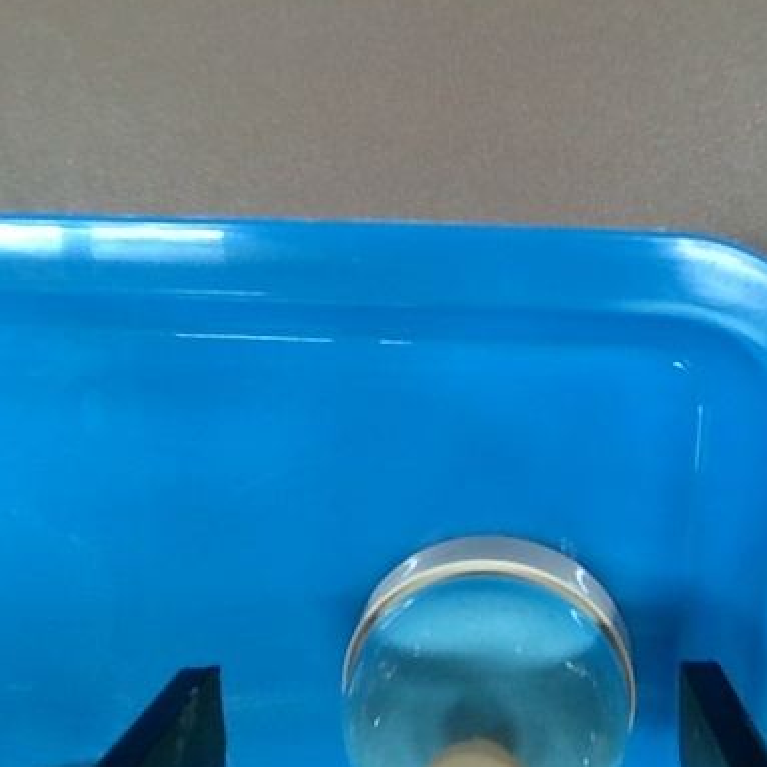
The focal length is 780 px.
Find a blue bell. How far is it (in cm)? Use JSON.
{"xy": [491, 693], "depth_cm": 14.3}
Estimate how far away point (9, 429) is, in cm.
17.7
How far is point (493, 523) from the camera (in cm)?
17.3
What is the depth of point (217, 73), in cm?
16.0
